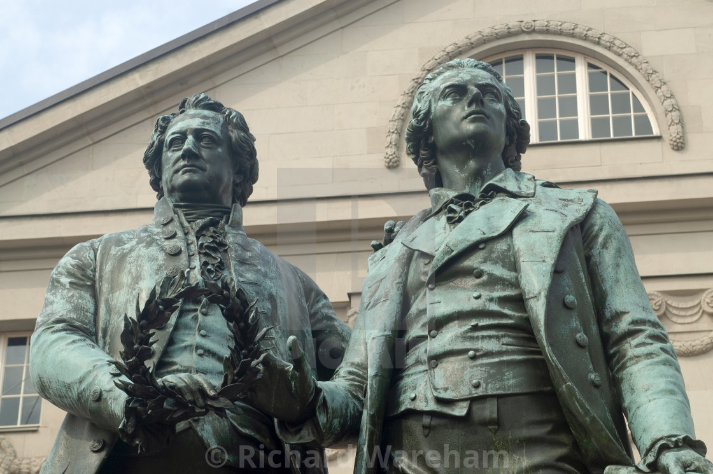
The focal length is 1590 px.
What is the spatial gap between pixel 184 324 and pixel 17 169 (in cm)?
1544

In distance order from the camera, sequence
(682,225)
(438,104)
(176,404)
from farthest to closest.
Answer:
(682,225) > (438,104) > (176,404)

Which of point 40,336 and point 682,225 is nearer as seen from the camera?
point 40,336

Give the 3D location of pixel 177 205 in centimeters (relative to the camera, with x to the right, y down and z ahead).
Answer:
(-88, -15, 785)

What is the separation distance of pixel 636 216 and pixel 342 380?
13.6m

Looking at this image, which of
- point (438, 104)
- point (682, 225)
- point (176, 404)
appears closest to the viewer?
point (176, 404)

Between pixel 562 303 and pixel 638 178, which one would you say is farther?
pixel 638 178

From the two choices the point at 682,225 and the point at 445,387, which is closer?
the point at 445,387

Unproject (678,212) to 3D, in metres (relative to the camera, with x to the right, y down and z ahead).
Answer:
(4.05, -0.31, 19.97)

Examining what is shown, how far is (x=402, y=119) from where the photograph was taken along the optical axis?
840 inches

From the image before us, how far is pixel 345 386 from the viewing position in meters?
6.81

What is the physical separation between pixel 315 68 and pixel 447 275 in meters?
15.4

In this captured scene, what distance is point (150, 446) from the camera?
21.1 ft

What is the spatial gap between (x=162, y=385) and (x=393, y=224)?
1.86m

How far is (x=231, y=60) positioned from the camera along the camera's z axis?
866 inches

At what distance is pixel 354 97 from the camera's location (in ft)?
71.4

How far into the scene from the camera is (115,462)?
6.86 m

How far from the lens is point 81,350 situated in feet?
22.8

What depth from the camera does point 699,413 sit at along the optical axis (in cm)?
1816

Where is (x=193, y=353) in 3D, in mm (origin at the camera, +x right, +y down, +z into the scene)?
(-716, 513, 7008)

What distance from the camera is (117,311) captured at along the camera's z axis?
727cm

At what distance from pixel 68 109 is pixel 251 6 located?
2905 millimetres

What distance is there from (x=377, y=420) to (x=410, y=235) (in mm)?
1127
